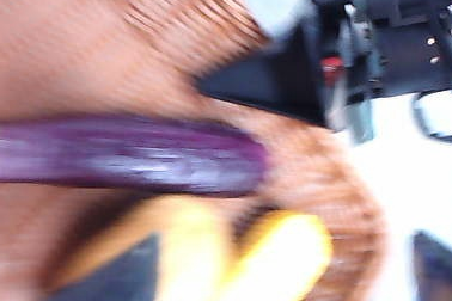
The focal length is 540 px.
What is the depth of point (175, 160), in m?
0.281
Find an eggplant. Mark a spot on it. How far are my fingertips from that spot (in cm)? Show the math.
Where the fingertips would meet: pixel (286, 249), depth ≈ 13.3 cm
Eggplant: pixel (159, 155), depth ≈ 27.7 cm
Forward = object depth − fingertip depth = 27.7 − 13.3 = 14.4 cm
Right of the fingertips ≈ -6.5 cm
Down from the fingertips ≈ -1.9 cm
Total distance = √(forward² + right² + down²) = √(14.4² + (-6.5)² + (-1.9)²) = 15.9 cm
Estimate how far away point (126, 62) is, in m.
0.295
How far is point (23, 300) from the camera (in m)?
0.269
